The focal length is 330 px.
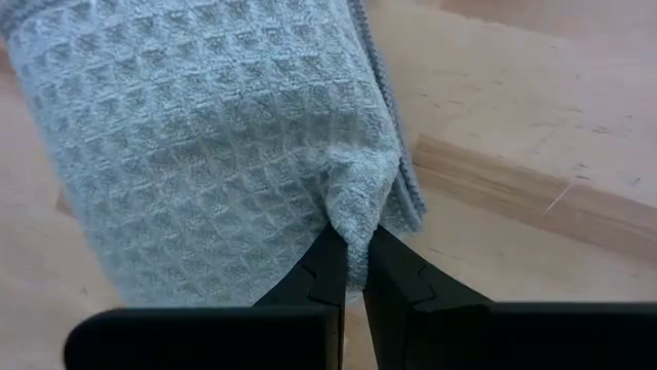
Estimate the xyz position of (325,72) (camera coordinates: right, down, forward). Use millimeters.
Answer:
(0, -32, 97)

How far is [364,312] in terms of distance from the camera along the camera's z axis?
0.134 m

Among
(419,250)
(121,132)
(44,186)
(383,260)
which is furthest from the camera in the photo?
(44,186)

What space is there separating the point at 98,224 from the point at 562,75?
16.2cm

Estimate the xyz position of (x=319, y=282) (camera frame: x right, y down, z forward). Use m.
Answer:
(-0.001, 0.020, 0.067)

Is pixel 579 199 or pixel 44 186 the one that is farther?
pixel 44 186

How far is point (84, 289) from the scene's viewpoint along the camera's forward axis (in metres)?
0.165

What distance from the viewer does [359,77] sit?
100 millimetres

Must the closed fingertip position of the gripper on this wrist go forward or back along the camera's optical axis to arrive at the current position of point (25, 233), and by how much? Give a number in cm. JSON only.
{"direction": "forward", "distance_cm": 6.1}

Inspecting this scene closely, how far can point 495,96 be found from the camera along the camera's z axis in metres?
0.117

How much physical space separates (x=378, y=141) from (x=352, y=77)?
0.020 metres

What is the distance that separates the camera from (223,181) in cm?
10.4

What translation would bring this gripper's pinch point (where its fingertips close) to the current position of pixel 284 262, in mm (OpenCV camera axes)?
(-24, 7, 1)

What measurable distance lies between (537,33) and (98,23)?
13.8cm

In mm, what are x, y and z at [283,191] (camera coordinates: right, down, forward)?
(-13, 2, 105)

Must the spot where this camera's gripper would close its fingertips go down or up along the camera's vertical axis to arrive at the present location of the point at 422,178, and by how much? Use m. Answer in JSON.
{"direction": "up", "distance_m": 0.021}

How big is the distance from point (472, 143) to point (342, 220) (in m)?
0.061

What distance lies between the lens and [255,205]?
4.17 inches

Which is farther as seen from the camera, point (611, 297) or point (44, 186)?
point (44, 186)

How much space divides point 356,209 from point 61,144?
0.304 ft

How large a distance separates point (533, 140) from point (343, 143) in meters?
0.068

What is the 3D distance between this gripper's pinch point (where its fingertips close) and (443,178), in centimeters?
4.1

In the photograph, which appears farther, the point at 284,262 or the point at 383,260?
the point at 284,262

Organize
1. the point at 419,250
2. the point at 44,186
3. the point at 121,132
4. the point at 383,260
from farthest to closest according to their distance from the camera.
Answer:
1. the point at 44,186
2. the point at 419,250
3. the point at 121,132
4. the point at 383,260

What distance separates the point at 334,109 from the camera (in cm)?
9.8

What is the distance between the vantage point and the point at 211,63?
0.314 ft

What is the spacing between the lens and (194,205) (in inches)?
4.13
